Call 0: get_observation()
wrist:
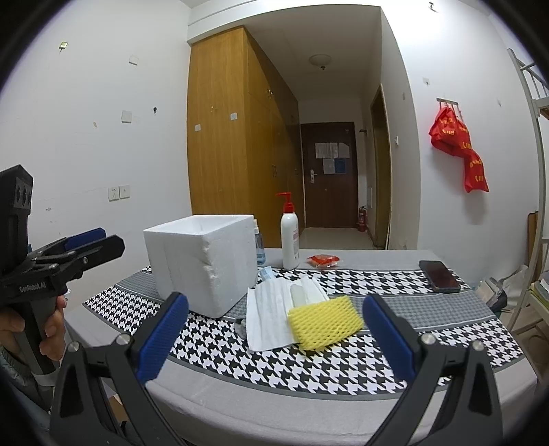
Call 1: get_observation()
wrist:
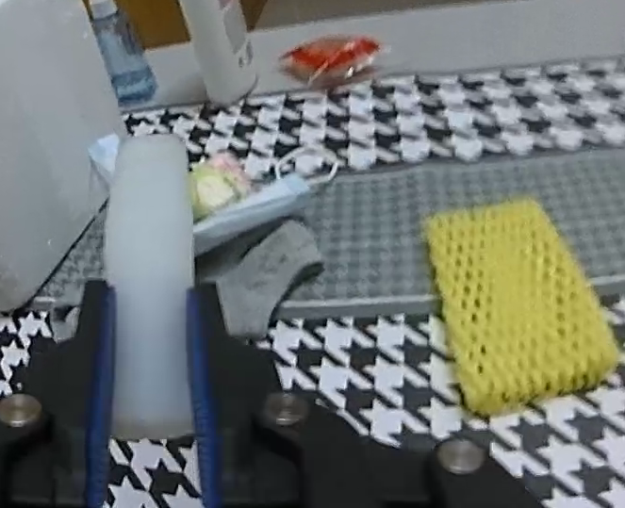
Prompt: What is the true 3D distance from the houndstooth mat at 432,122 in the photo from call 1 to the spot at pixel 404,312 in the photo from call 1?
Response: Around 17.5 cm.

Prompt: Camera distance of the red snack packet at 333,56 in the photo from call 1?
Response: It's about 45.5 cm away.

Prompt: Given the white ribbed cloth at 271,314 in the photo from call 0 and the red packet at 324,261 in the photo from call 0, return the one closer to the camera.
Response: Looks like the white ribbed cloth.

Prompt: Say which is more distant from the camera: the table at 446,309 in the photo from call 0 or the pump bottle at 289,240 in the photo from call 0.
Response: The pump bottle, by depth.

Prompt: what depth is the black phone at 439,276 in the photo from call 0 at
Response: That's 38.4 cm.

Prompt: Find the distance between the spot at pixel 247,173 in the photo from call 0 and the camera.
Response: Approximately 159.1 cm.

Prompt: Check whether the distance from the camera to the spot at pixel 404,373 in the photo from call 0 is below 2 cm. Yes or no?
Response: No.

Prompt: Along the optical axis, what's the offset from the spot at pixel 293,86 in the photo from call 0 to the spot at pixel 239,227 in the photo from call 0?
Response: -251.4 cm, approximately.

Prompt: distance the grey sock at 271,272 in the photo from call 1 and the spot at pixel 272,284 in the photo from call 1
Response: Estimated: 0.6 cm.

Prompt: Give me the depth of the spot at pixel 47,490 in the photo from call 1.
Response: Estimated at 6.7 cm.

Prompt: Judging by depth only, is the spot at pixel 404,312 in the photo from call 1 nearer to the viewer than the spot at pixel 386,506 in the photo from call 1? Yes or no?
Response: No.

